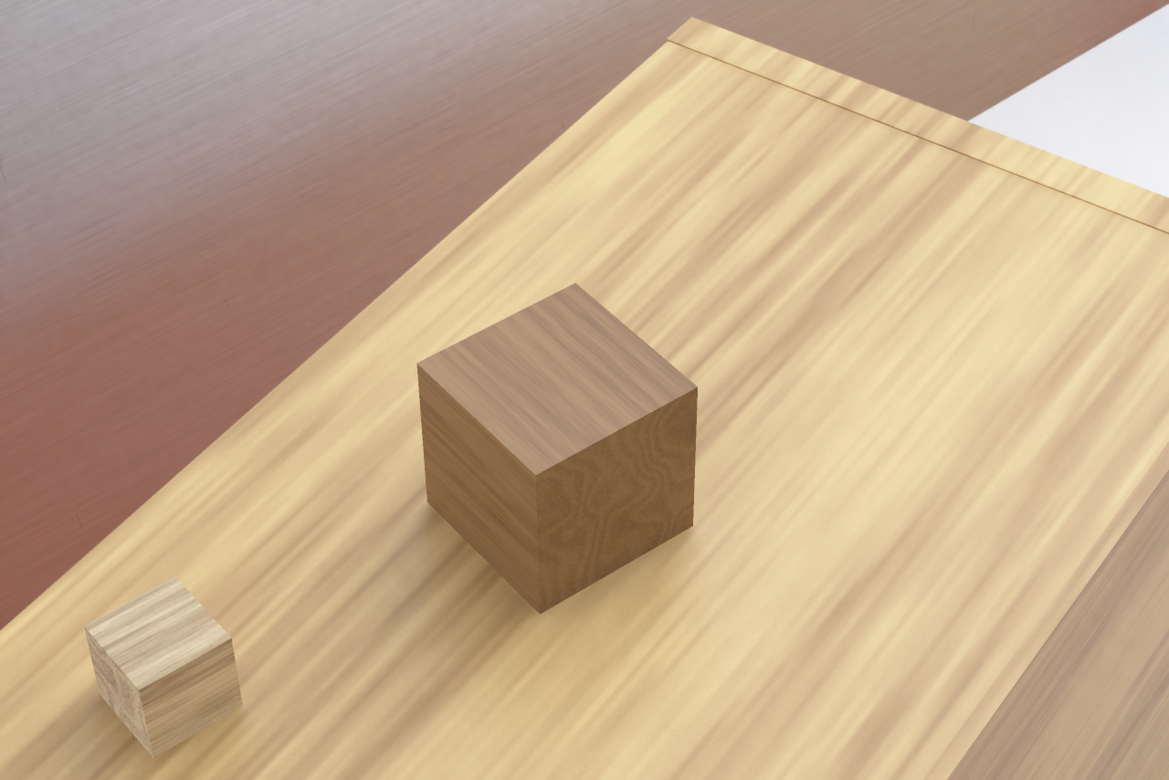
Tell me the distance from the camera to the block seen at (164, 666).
About 500 millimetres
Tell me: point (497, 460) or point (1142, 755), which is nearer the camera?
Point (497, 460)
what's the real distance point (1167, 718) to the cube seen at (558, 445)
About 276 millimetres
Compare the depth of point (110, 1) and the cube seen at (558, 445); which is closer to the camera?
The cube seen at (558, 445)
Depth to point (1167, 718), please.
About 709 millimetres
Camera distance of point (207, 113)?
About 1029 millimetres
